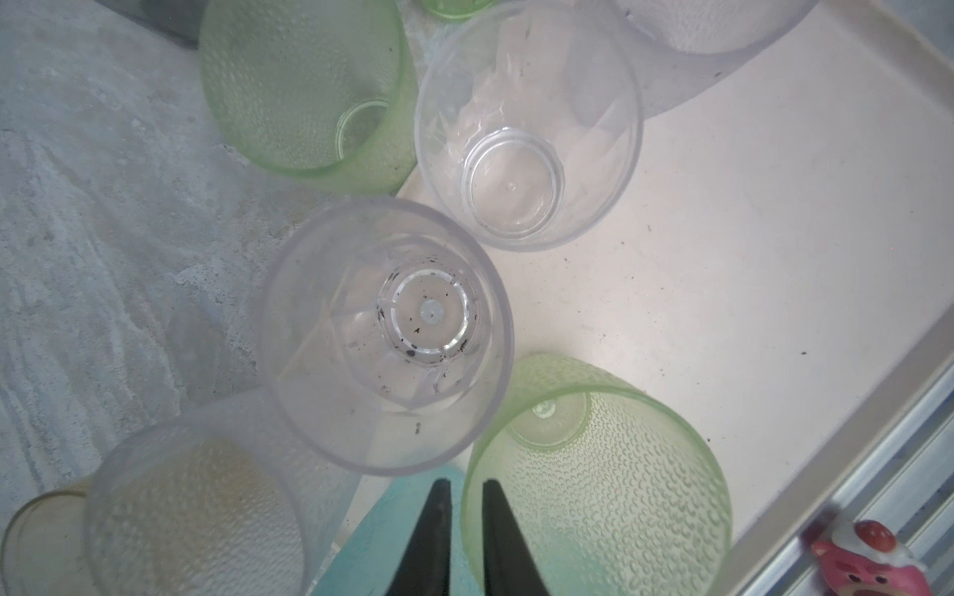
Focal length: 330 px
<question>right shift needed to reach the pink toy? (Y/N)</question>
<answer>Y</answer>
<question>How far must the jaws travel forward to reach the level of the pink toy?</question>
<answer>2.8 centimeters</answer>
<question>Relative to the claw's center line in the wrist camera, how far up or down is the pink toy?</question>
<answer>Down by 9.7 centimeters</answer>
